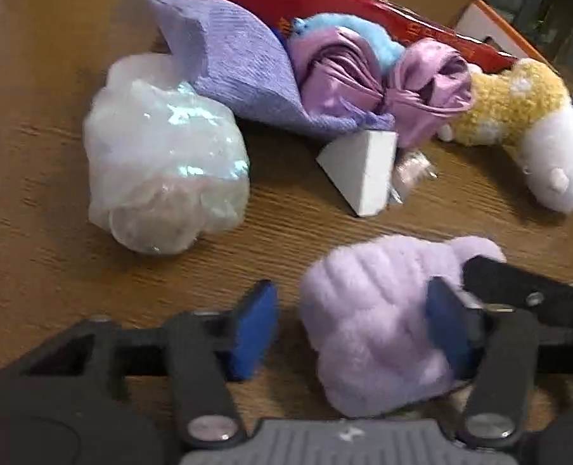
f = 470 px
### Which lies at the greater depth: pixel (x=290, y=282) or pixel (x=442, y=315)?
Pixel (x=290, y=282).

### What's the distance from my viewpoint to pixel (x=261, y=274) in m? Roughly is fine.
Roughly 0.19 meters.

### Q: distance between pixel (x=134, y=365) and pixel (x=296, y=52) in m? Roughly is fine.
Roughly 0.19 meters.

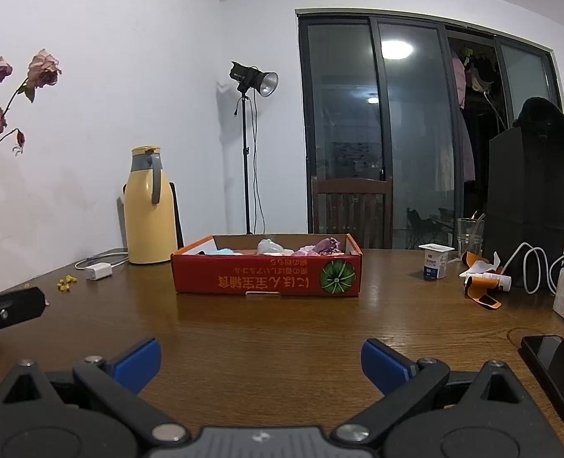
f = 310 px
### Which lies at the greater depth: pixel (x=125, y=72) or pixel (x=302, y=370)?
Pixel (x=125, y=72).

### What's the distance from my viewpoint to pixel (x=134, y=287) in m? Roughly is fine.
Roughly 0.57 meters.

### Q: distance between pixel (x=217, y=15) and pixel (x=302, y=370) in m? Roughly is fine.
Roughly 2.56 meters.

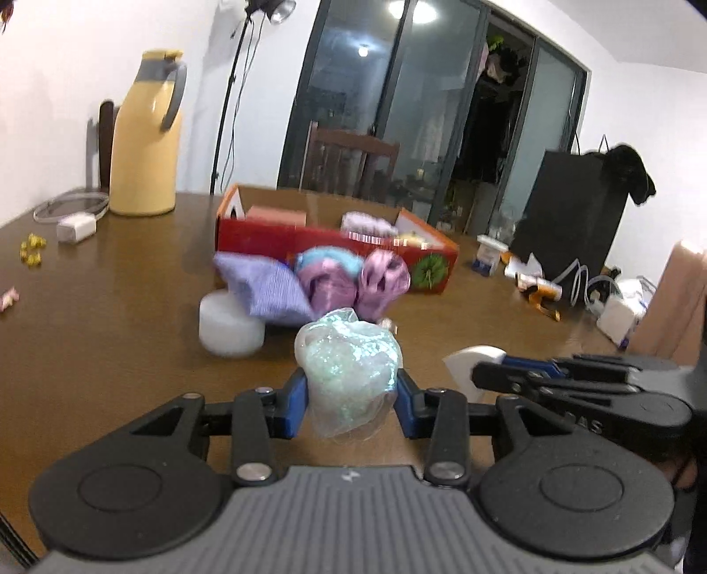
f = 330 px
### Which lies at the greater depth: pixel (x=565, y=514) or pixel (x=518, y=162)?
Pixel (x=518, y=162).

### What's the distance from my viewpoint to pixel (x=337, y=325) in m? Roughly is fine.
Roughly 0.15 meters.

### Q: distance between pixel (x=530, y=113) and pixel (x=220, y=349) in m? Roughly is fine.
Roughly 2.83 meters.

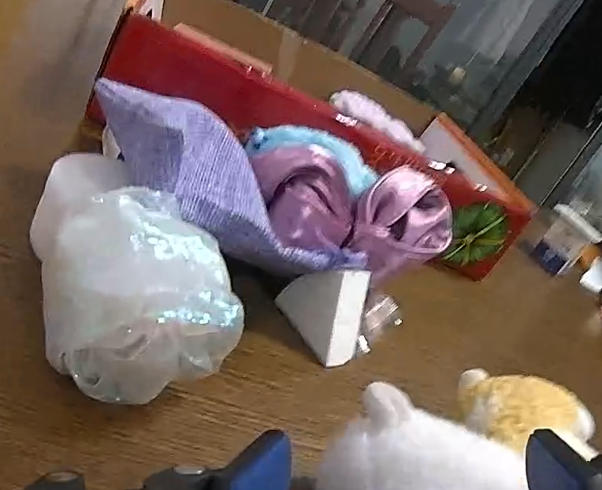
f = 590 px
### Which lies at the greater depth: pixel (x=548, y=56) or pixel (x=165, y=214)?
Pixel (x=548, y=56).

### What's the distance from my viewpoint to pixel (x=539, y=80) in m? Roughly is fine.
Roughly 2.38 meters.

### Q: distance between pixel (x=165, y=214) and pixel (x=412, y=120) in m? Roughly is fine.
Roughly 0.47 meters.

